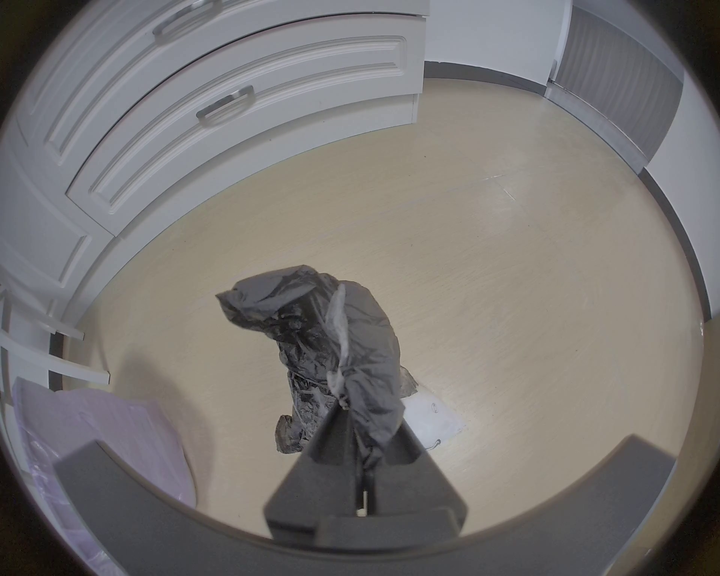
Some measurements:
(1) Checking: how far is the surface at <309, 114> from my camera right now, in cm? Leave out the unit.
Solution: 29.6
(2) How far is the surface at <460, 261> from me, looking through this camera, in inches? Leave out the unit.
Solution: 9.3
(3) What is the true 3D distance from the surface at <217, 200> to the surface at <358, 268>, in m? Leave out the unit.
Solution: 0.364
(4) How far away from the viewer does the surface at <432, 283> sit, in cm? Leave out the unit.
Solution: 22.9
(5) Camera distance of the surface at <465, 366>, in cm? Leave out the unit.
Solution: 18.9
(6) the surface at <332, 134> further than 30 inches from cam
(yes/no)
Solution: no
